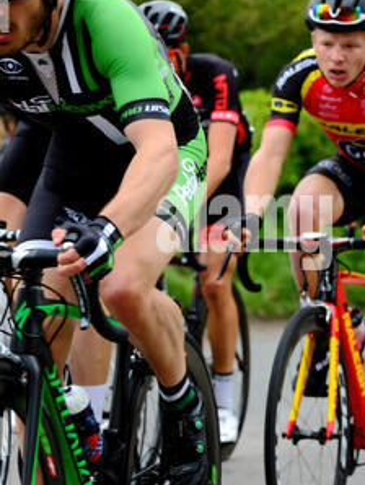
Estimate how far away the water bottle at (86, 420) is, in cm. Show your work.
Endpoints: (69, 386), (99, 460)
True size ≈ 23.7 cm
Size in the image = √((99 − 69)² + (460 − 386)²) = 80 px
Focal length ≈ 2250 px
Distance from the camera = focal length × true size / size in the image = 2250 × 23.7 / 80 = 666.6 cm
